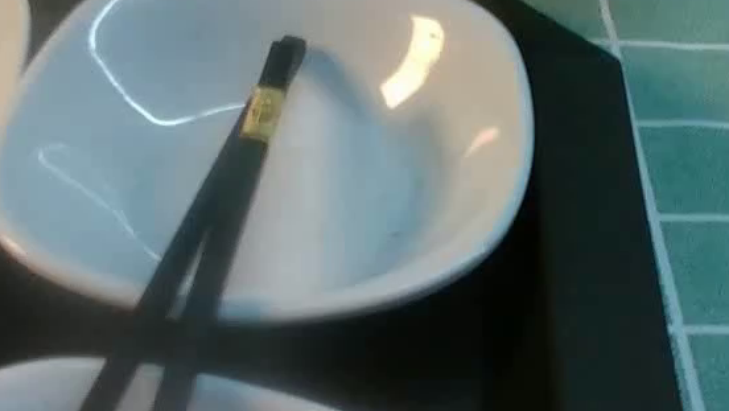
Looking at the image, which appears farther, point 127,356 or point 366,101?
point 366,101

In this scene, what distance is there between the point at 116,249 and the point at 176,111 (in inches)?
2.35

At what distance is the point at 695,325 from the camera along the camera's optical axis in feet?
0.946

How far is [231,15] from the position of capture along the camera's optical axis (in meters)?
0.335

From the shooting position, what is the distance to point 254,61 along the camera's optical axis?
13.14 inches

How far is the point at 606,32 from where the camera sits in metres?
0.376

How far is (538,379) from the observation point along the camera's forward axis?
9.81 inches

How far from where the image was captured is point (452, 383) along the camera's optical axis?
26.8 centimetres

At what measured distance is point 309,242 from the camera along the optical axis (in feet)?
0.974

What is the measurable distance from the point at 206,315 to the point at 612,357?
8.4cm

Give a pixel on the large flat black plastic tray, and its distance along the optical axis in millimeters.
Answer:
(577, 237), 271 millimeters

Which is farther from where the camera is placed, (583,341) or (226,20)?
(226,20)

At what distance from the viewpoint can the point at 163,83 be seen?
326 millimetres

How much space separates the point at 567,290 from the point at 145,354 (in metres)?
0.089

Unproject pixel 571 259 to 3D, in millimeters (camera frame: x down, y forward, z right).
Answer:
(12, 266, 46)

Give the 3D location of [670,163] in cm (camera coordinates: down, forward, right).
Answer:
(-1.2, 33.2, 8.6)

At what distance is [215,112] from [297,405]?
0.120 meters
